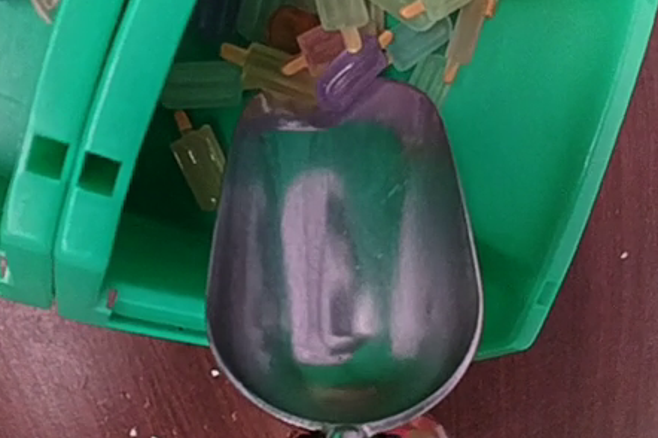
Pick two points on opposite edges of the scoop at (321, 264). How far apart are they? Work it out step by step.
Actual size ≈ 5.7 cm
Edge pixels: (209, 279), (472, 245)
Apparent size = √((472 − 209)² + (279 − 245)²) = 265 px
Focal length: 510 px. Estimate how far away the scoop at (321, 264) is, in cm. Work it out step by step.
Depth = focal length × actual size / apparent size = 510 × 5.7 / 265 = 11.0 cm
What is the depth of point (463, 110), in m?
0.178
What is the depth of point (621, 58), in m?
0.123
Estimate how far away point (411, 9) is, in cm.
15.9
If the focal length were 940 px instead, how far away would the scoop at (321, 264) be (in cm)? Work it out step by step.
Depth = focal length × actual size / apparent size = 940 × 5.7 / 265 = 20.2 cm
